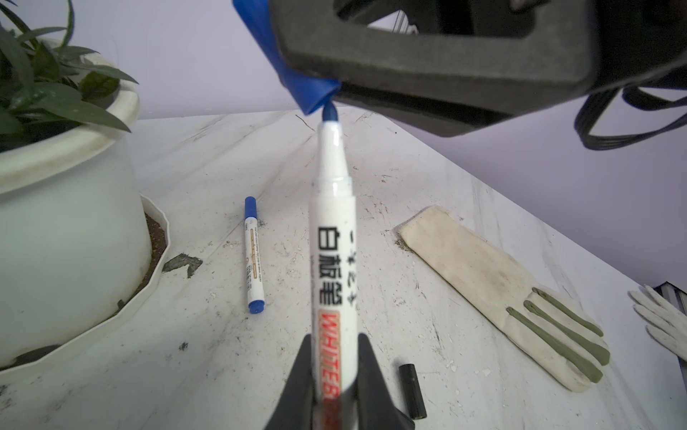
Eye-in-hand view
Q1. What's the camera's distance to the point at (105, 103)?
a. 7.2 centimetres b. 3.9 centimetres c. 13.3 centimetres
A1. c

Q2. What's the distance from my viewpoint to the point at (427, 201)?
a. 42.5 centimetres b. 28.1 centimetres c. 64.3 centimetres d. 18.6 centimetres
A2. a

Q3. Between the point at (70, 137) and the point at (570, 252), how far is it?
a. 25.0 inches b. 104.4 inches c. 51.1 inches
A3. a

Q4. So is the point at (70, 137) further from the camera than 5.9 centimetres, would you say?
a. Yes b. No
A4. a

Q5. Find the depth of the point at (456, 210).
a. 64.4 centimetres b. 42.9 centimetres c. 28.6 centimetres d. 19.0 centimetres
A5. b

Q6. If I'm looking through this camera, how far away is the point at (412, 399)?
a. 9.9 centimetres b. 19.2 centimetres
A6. b

